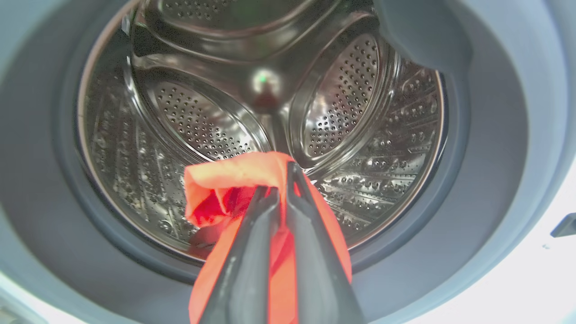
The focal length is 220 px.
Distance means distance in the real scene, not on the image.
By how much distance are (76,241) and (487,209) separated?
0.291 m

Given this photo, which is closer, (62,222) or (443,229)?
(62,222)

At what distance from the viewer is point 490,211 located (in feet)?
0.464

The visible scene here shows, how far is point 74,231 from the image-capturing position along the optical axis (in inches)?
6.04

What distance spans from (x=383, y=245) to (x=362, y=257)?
0.030 m

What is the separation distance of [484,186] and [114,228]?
11.88 inches

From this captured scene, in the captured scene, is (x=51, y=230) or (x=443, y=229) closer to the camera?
(x=51, y=230)

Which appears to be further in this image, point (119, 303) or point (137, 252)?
point (137, 252)

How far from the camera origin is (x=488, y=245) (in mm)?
144

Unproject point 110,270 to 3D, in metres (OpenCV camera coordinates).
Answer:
(-0.147, 0.095, 0.177)

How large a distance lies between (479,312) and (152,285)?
1.001 ft

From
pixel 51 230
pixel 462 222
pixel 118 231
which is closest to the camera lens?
pixel 51 230

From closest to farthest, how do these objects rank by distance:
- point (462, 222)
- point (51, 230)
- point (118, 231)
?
point (51, 230), point (462, 222), point (118, 231)

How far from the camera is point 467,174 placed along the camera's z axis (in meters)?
0.166

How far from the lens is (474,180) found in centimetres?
15.8

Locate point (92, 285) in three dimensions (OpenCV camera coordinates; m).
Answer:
(-0.145, 0.097, 0.157)

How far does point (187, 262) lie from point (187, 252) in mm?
11

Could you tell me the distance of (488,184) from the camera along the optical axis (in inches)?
5.65

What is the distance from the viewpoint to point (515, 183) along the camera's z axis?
0.119 m

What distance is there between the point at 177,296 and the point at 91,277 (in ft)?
0.278

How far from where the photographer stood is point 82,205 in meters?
0.165

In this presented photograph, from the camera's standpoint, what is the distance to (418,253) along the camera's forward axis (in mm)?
208

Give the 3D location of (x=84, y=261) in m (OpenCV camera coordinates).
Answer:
(-0.151, 0.079, 0.157)
